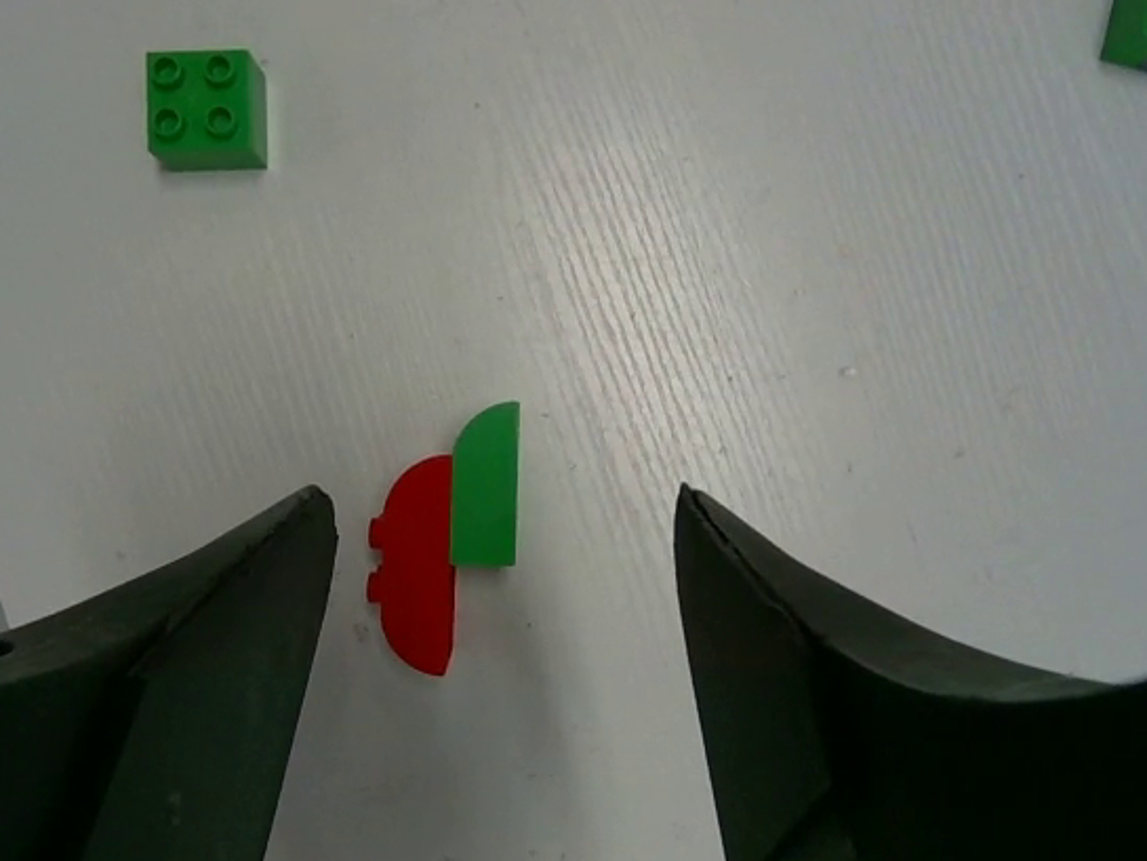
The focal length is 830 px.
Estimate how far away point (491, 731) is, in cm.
26.6
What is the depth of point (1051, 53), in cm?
28.2
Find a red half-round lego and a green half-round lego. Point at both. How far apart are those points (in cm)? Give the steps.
Red half-round lego: pixel (417, 563), depth ~ 23.7 cm
Green half-round lego: pixel (487, 485), depth ~ 23.8 cm
Difference in the image plane ~ 3.0 cm
Depth difference = 23.8 - 23.7 = 0.1 cm
Total distance = sqrt(difference in the image plane**2 + depth difference**2) = sqrt(3.0**2 + 0.1**2) = 3.0 cm
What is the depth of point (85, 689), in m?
0.07
